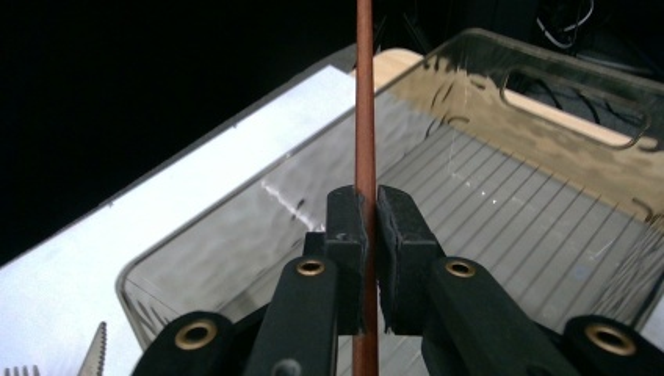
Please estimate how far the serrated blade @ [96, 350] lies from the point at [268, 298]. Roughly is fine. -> 0.11 meters
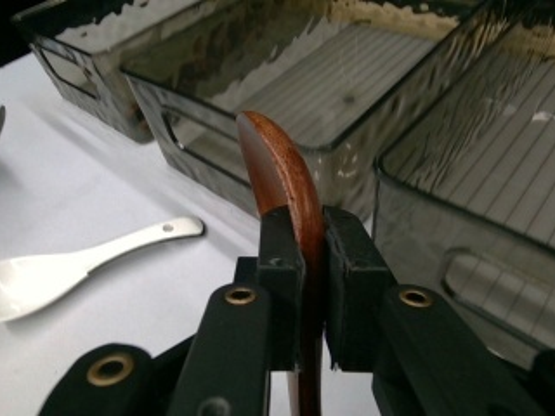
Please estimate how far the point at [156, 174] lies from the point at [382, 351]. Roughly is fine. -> 0.23 meters
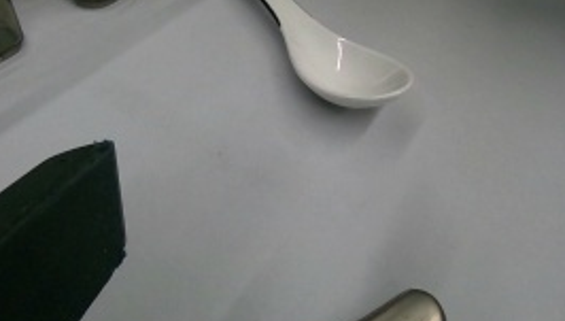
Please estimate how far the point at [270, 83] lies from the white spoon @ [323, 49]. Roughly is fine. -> 0.03 meters
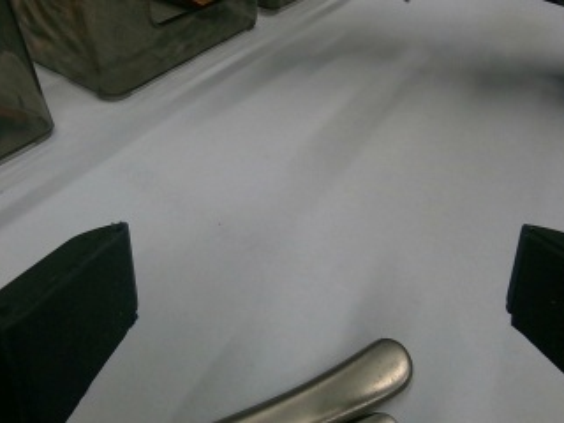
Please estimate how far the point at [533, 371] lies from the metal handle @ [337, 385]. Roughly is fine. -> 0.08 meters
